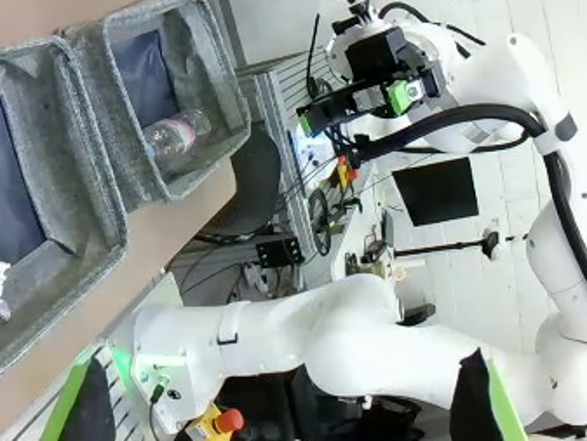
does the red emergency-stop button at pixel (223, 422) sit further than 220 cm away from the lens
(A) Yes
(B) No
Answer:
(B)
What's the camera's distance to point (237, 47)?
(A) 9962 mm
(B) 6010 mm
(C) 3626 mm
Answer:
(C)
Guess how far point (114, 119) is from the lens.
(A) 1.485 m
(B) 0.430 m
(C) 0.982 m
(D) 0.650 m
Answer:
(D)
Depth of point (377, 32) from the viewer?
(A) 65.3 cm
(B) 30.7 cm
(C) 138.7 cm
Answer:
(A)
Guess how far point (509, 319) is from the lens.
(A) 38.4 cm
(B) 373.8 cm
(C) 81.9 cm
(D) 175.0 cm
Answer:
(B)
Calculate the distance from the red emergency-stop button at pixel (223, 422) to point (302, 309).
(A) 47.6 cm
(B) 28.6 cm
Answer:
(B)
